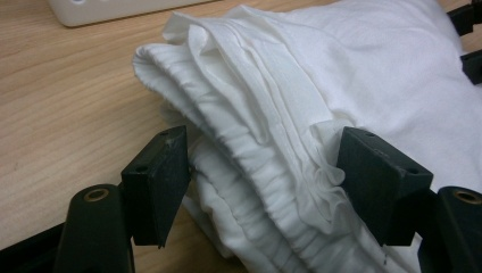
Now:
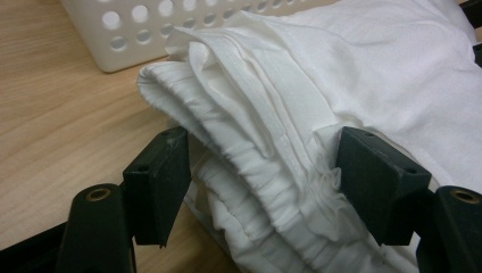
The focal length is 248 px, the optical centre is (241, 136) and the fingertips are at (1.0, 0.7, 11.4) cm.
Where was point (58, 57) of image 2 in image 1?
[17, 9]
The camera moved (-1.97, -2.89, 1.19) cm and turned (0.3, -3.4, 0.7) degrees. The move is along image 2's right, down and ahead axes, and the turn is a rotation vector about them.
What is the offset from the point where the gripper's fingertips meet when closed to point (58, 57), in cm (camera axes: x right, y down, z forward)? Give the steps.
Same point in image 1: (17, 9)
Lens distortion: small
Without the rotation = (17, 9) rotated by (-0.3, 3.4, -0.7) degrees = (41, 19)
Disparity in y = 19 - 57 = -38 px
Pixels from centre = 19 - 136 = -117 px
Depth = (focal length · move down - pixels from centre · move ahead) / disparity = (248 · (-2.89) - (-117) · 1.19) / (-38) = (-716.72 - (-139.23)) / (-38) = -577.49 / (-38) = 15.2 cm
Right of the camera = (x - centre x) · depth / focal length = (58 - 241) · 15.2 / 248 = -11.2 cm
Down from the camera = (y - centre y) · depth / focal length = (57 - 136) · 15.2 / 248 = -4.8 cm
Offset = (right, down, depth) - fingertips = (-11.2, -4.8, 15.2) - (1.0, 0.7, 11.4) = (-12.2, -5.5, 3.8) cm
Between the fingers? no
